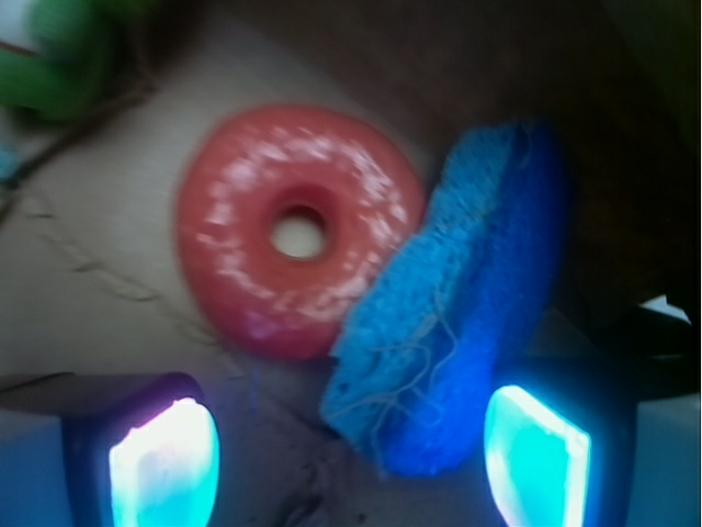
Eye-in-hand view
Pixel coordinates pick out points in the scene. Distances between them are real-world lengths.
The distance separating pixel column 363, row 195 and pixel column 26, row 300 is roughly 74 mm.
The camera sees pixel column 57, row 178 at a depth of 76 mm.
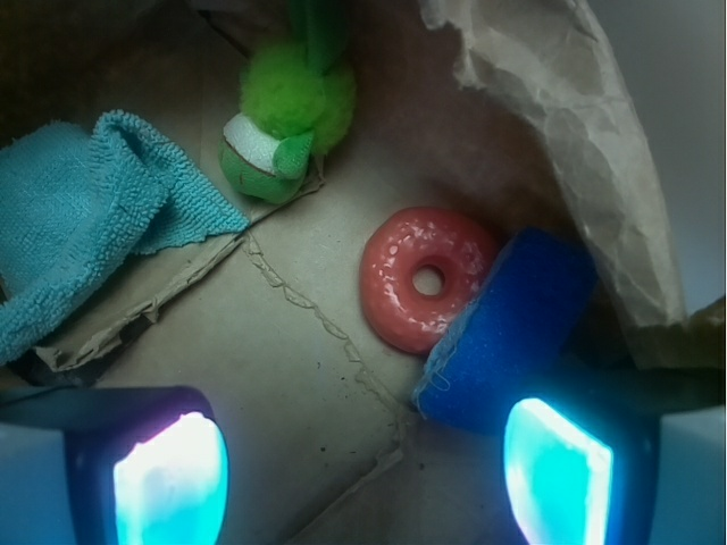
The distance separating pixel column 331, row 338 and pixel column 192, row 209 is roughly 70 mm.
The camera sees pixel column 481, row 337 at a depth of 109 mm.
